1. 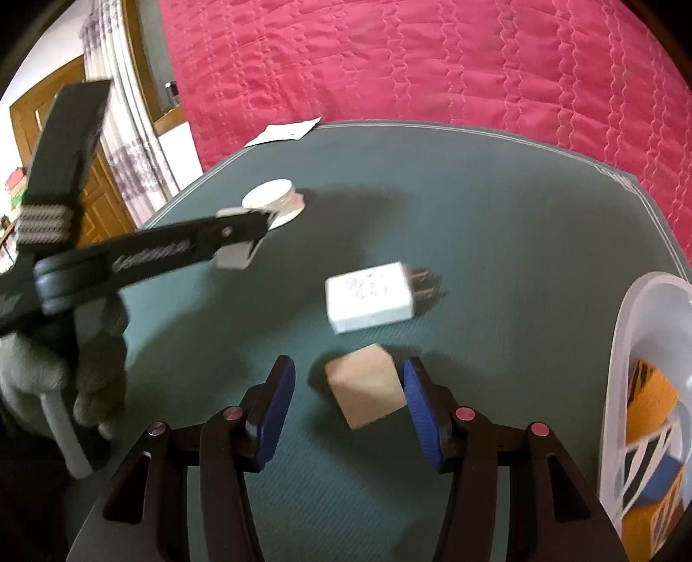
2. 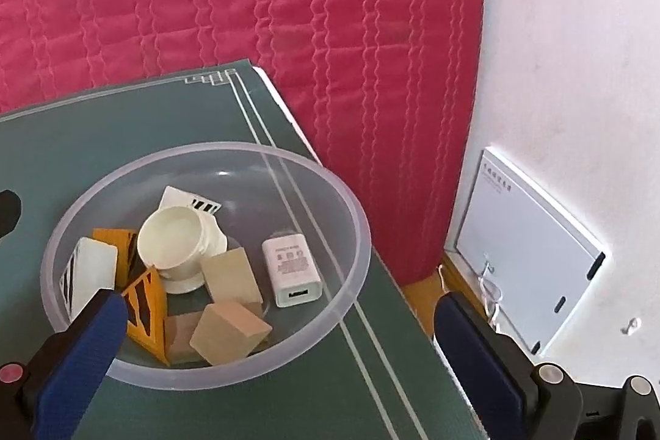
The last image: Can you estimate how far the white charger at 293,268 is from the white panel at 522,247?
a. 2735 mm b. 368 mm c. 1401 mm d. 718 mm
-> d
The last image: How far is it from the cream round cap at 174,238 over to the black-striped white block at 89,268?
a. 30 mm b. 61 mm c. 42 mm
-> b
